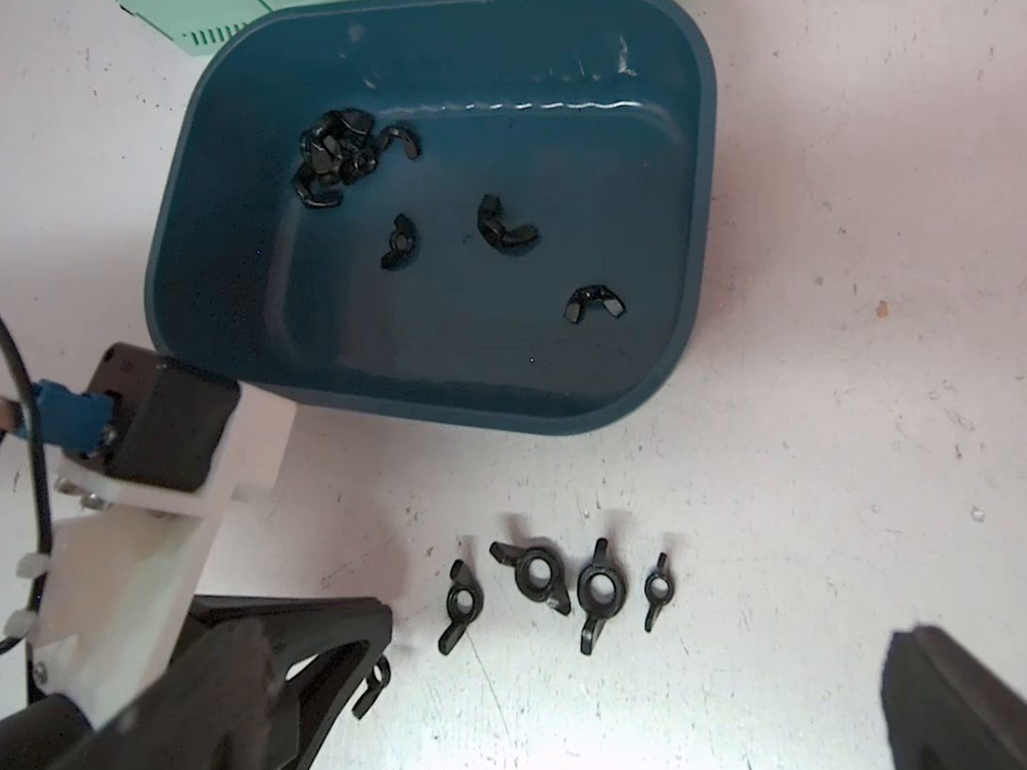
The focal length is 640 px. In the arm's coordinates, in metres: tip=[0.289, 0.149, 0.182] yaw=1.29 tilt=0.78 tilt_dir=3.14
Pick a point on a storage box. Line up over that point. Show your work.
Storage box: at (497, 49)
Going straight down, the gripper lands at: (706, 560)
Error right in the picture ≈ -0.082 m
Error up in the picture ≈ 0.209 m
Picture right, in the arm's axes = (cos(yaw), sin(yaw)) = (cos(1.29), sin(1.29)) = (0.277, 0.961)
Picture up, in the arm's axes = (-sin(yaw), cos(yaw)) = (-0.961, 0.277)
Move = error right × picture right + error up × picture up = -0.082 × (0.277, 0.961) + 0.209 × (-0.961, 0.277) = (-0.224, -0.021) m
Target = tip + move = (0.289, 0.149) + (-0.224, -0.021) = (0.065, 0.128) m
Distance to move = √((-0.224)² + (-0.021)²) = 0.225 m
Already lined up (within 0.02 m)? 0.225 ≥ 0.02, so no
